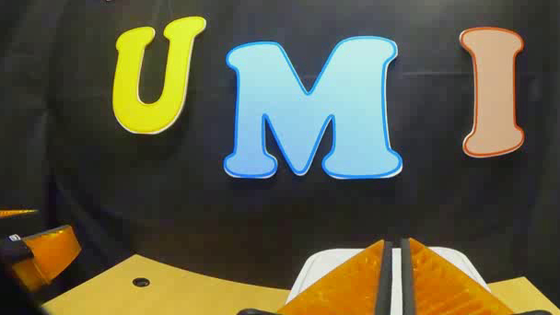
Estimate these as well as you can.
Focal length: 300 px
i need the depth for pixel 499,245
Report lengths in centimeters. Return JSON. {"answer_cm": 48.7}
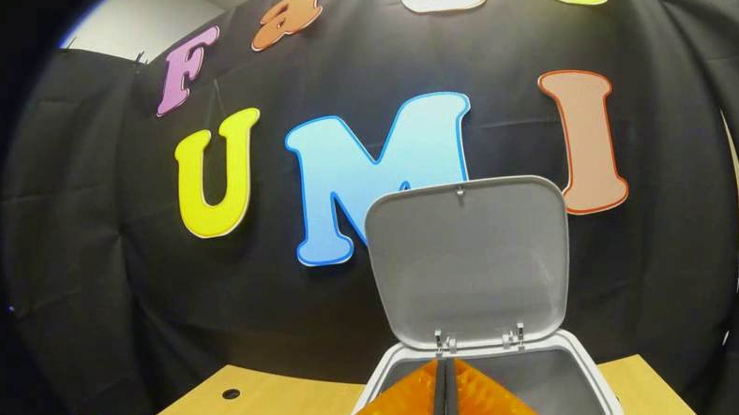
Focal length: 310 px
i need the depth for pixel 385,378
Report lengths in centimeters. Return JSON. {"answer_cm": 25.1}
